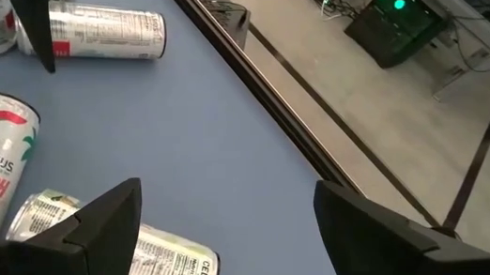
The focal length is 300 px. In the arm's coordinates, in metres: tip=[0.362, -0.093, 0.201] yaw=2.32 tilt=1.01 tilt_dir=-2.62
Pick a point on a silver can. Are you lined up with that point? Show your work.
Silver can: at (145, 252)
Going straight down, the gripper lands at: (156, 272)
Error right in the picture ~ -0.010 m
Error up in the picture ~ 0.013 m
Picture right, in the arm's axes = (cos(yaw), sin(yaw)) = (cos(2.32), sin(2.32)) = (-0.681, 0.732)
Picture up, in the arm's axes = (-sin(yaw), cos(yaw)) = (-0.732, -0.681)
Move = error right * picture right + error up * picture up = -0.010 * (-0.681, 0.732) + 0.013 * (-0.732, -0.681) = (-0.003, -0.016) m
Target = tip + move = (0.362, -0.093) + (-0.003, -0.016) = (0.359, -0.109) m
Length of the move = sqrt((-0.003)**2 + (-0.016)**2) = 0.016 m
Lined up (within 0.02 m)? 0.016 < 0.02, so yes
